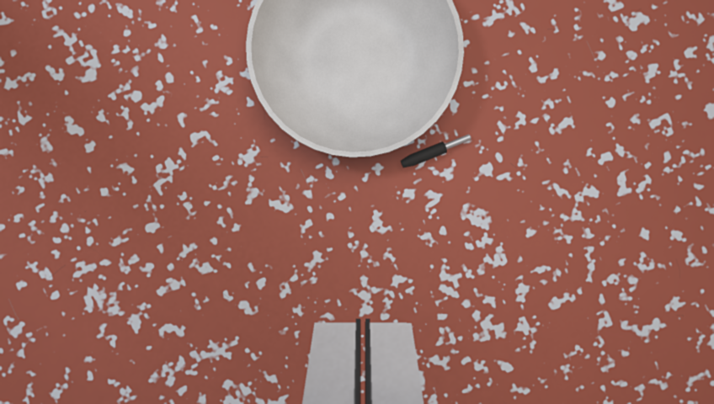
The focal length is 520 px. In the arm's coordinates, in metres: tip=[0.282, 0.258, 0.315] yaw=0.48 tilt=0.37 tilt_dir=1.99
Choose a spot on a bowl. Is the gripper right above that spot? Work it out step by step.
Bowl: at (354, 69)
Where the gripper would land: (354, 256)
Gap right in the image ≈ 0.002 m
Gap up in the image ≈ 0.122 m
Image right, in the arm's axes = (cos(yaw), sin(yaw)) = (cos(0.48), sin(0.48)) = (0.887, 0.462)
Image up, in the arm's axes = (-sin(yaw), cos(yaw)) = (-0.462, 0.887)
Move = gap right · image right + gap up · image up = 0.002 · (0.887, 0.462) + 0.122 · (-0.462, 0.887) = (-0.055, 0.109) m
New position = tip + move = (0.282, 0.258) + (-0.055, 0.109) = (0.227, 0.367) m
Length of the move = √((-0.055)² + 0.109²) = 0.122 m
Lined up (within 0.02 m)? 0.122 ≥ 0.02, so no
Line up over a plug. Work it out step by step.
Plug: at (432, 151)
Where the gripper would land: (354, 256)
Gap right in the image ≈ 0.051 m
Gap up in the image ≈ 0.068 m
Image right, in the arm's axes = (cos(yaw), sin(yaw)) = (cos(0.48), sin(0.48)) = (0.887, 0.462)
Image up, in the arm's axes = (-sin(yaw), cos(yaw)) = (-0.462, 0.887)
Move = gap right · image right + gap up · image up = 0.051 · (0.887, 0.462) + 0.068 · (-0.462, 0.887) = (0.014, 0.084) m
New position = tip + move = (0.282, 0.258) + (0.014, 0.084) = (0.296, 0.342) m
Length of the move = √(0.014² + 0.084²) = 0.085 m
Lined up already (within 0.02 m)? 0.085 ≥ 0.02, so no
